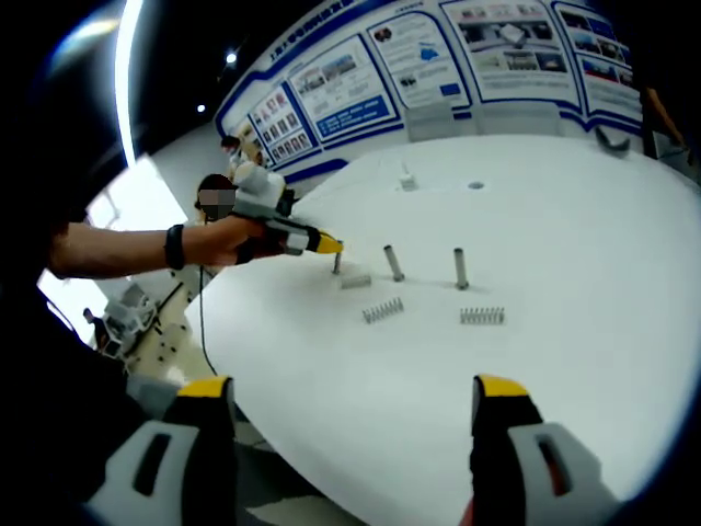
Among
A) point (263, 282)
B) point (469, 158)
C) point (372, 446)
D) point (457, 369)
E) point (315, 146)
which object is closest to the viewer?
point (372, 446)

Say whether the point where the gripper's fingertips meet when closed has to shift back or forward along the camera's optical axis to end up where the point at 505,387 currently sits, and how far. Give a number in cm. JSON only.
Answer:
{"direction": "back", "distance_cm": 4.6}

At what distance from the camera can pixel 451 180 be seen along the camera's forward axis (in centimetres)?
51.0

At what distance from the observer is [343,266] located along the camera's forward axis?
16.11 inches

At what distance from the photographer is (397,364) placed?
23.1cm

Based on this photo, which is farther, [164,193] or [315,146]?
[164,193]

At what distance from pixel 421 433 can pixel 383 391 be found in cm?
6.1

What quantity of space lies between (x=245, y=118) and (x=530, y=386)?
14.034 ft

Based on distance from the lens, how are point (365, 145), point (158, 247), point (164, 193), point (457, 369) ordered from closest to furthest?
1. point (457, 369)
2. point (158, 247)
3. point (365, 145)
4. point (164, 193)

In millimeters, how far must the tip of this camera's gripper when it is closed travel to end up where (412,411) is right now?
104

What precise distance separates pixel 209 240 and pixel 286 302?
0.180 meters

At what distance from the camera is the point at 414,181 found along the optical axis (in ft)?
1.723

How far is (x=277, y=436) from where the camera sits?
0.671ft

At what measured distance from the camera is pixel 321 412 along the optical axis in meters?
0.216

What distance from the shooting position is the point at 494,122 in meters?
0.704

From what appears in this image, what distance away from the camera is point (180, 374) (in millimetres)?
1558

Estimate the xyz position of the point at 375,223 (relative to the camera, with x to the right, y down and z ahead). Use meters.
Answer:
(0.045, -0.105, 0.488)

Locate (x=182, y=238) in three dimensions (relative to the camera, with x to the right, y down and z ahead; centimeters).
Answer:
(-23.6, -4.6, 25.0)

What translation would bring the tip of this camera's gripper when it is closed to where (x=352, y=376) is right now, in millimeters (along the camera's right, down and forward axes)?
(-6, 56, 114)

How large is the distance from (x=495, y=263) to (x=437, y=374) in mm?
173

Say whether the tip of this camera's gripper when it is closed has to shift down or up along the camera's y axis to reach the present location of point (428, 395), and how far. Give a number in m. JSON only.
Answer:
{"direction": "down", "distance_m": 0.057}

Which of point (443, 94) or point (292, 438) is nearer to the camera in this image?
point (292, 438)

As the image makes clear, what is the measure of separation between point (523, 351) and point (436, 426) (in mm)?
113

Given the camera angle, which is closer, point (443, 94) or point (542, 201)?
point (542, 201)

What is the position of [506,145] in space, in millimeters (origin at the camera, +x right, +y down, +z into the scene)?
(541, -448, 592)

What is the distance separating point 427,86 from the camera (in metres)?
1.478

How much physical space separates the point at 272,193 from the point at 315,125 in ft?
9.147
